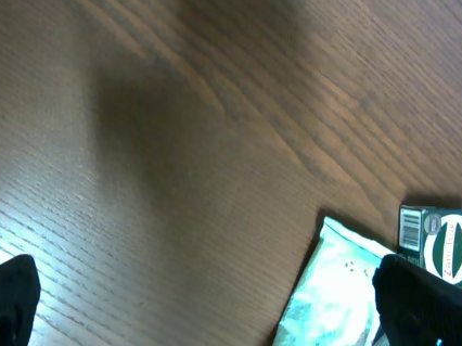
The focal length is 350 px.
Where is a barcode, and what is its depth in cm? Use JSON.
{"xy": [409, 236], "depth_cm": 27.9}
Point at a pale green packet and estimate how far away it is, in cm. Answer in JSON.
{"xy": [332, 315], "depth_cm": 24.0}
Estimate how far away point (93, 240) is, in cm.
22.3
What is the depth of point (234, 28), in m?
0.25
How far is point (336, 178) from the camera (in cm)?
27.3
